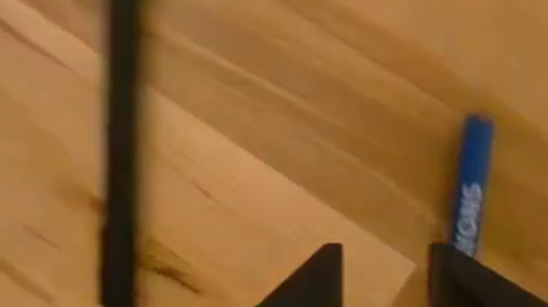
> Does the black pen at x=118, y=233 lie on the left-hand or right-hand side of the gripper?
Left
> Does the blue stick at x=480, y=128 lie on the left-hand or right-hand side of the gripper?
Right
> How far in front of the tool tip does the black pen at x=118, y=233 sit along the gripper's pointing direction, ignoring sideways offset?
5.4 cm
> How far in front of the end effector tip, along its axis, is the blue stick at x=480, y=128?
3.3 cm
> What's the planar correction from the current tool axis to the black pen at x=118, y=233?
Left 8.9 cm, down 2.1 cm
